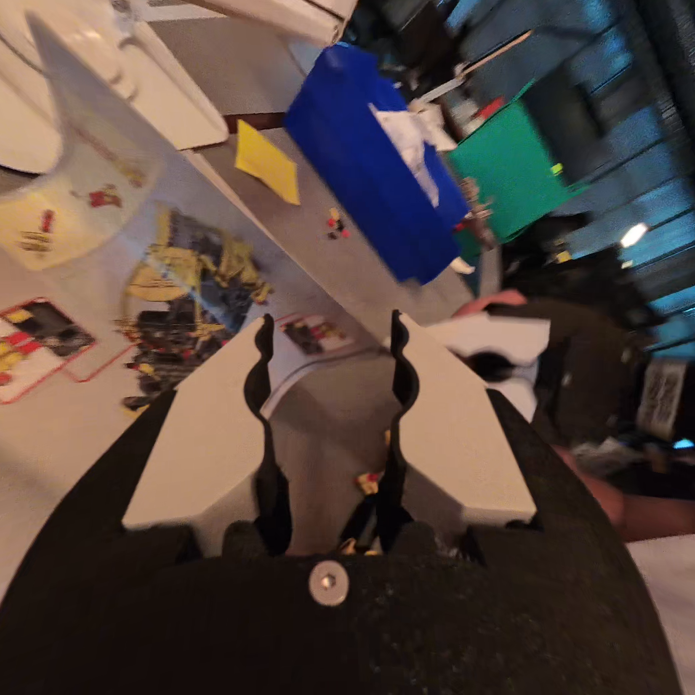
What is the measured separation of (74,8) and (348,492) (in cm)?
42.9

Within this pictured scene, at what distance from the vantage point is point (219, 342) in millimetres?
229

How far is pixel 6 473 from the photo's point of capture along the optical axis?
0.397 feet

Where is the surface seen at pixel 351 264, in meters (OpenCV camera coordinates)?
(0.003, -0.102, 0.421)

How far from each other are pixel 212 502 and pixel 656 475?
0.589 meters

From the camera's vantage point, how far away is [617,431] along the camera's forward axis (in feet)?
0.739

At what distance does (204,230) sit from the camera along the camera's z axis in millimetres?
183

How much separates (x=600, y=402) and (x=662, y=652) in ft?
0.648

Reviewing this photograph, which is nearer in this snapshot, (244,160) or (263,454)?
(263,454)

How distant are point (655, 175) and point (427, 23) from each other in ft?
14.752

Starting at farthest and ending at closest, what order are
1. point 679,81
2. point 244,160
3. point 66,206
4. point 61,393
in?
point 679,81
point 244,160
point 66,206
point 61,393

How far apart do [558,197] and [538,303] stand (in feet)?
4.216

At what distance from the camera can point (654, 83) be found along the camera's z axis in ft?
15.308

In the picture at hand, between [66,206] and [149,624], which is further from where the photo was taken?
[66,206]

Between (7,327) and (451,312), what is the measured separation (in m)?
0.591

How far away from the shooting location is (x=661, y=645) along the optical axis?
0.159 ft

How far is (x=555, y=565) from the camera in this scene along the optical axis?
0.057m

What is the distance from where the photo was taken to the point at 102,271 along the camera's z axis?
7.47 inches

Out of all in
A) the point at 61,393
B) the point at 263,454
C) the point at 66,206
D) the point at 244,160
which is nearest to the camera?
the point at 263,454

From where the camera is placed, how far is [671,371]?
0.625ft

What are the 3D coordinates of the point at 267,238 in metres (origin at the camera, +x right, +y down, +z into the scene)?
(-0.041, -0.055, 0.170)

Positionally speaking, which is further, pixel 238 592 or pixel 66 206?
pixel 66 206

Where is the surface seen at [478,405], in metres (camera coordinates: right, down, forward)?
(0.033, 0.015, 0.088)
